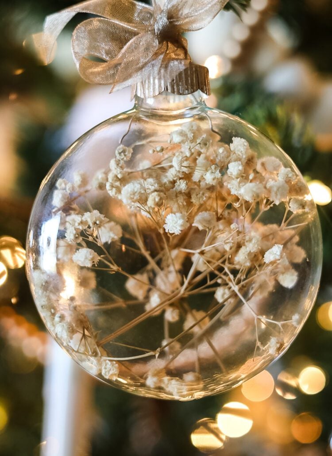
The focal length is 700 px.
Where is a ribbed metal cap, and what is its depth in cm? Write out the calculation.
Location: (176, 83)
Opposite edges: (134, 89), (208, 76)
Span in the image = √((208 - 134)² + (89 - 76)²) = 75 px
Real span ≈ 2.1 cm
Depth = focal length · real span / span in the image = 700 · 2.1 / 75 = 19.6 cm
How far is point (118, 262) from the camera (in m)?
0.189
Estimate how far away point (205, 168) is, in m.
0.184
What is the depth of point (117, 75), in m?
0.194
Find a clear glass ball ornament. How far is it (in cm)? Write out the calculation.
Location: (175, 250)
Opposite edges: (165, 95), (181, 398)
Span in the image = √((181 - 165)² + (398 - 95)²) = 303 px
Real span ≈ 8.3 cm
Depth = focal length · real span / span in the image = 700 · 8.3 / 303 = 19.2 cm
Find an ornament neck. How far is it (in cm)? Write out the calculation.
Location: (169, 102)
Opposite edges: (135, 105), (203, 100)
Span in the image = √((203 - 135)² + (105 - 100)²) = 68 px
Real span ≈ 2.0 cm
Depth = focal length · real span / span in the image = 700 · 2.0 / 68 = 20.6 cm
